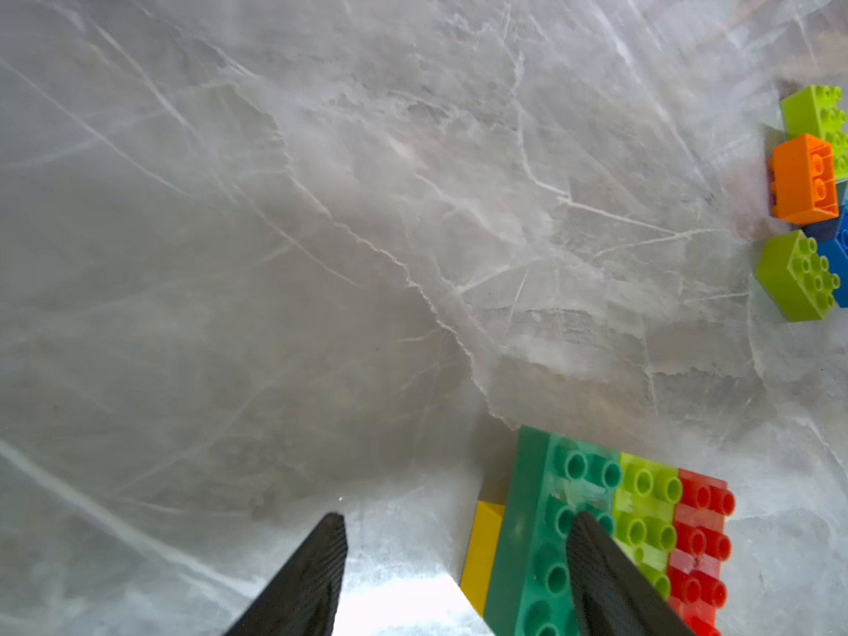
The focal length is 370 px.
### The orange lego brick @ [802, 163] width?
42 mm

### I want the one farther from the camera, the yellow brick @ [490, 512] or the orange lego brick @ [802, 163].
the orange lego brick

